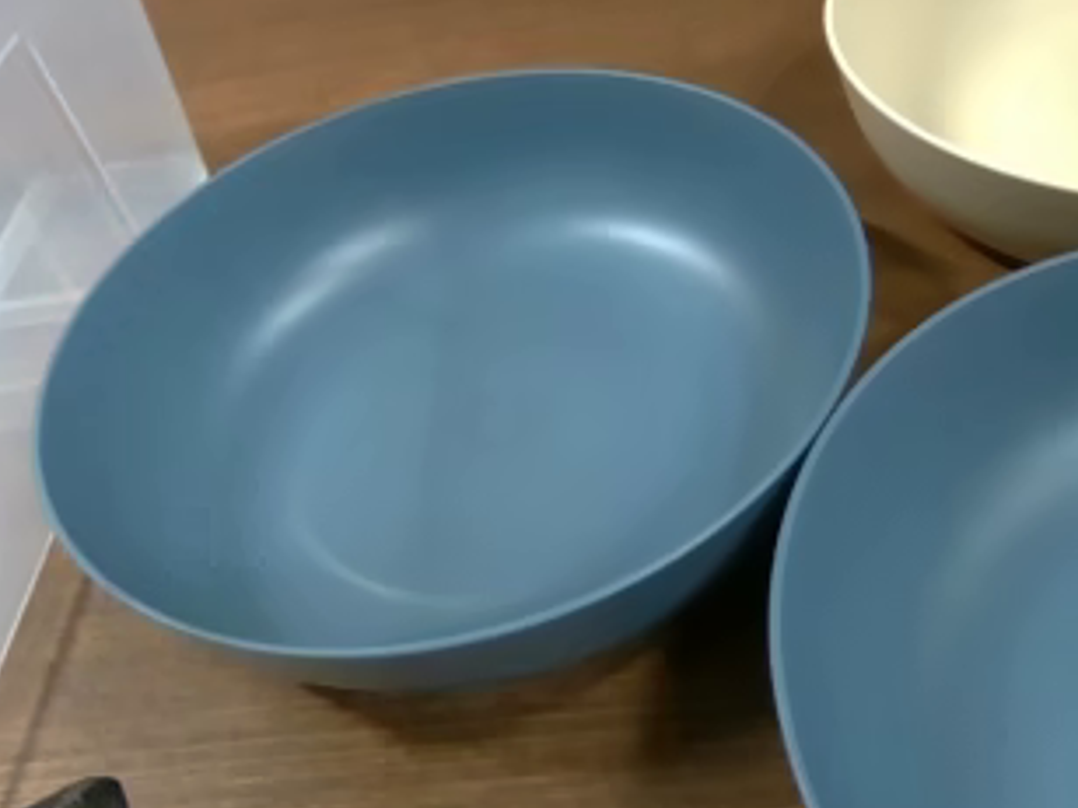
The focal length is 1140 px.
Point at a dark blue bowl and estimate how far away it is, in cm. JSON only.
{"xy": [446, 386], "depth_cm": 32.2}
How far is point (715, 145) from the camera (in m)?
0.32
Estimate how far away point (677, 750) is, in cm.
24.0
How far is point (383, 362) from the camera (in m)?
0.33
